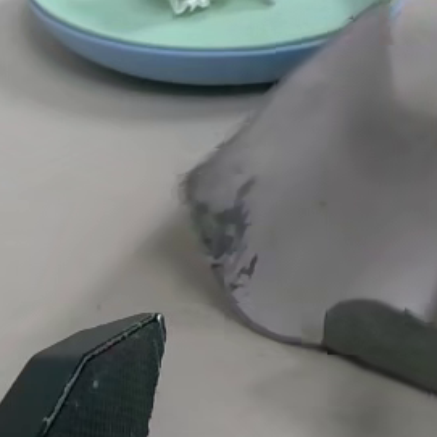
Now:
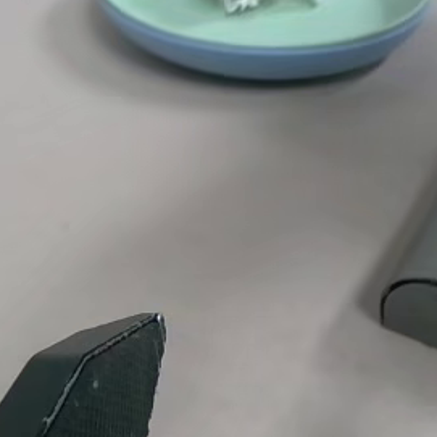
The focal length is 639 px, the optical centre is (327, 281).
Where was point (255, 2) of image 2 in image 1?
[206, 2]
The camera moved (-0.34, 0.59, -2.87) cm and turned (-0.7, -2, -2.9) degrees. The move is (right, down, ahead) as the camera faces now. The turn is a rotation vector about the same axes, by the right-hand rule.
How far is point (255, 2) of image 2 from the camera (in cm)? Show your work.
In image 1: (206, 2)
Lens distortion: small
Corrected for the turn = (206, 2) rotated by (0.7, 2, 2.9) degrees = (243, -11)
Disparity in y = -11 - 2 = -13 px
Pixels from centre = -11 - 281 = -292 px
Depth = (focal length * move down - pixels from centre * move ahead) / disparity = (639 * 0.59 - (-292) * (-2.87)) / (-13) = (377.01 - 838.04) / (-13) = -461.03 / (-13) = 35.5 cm
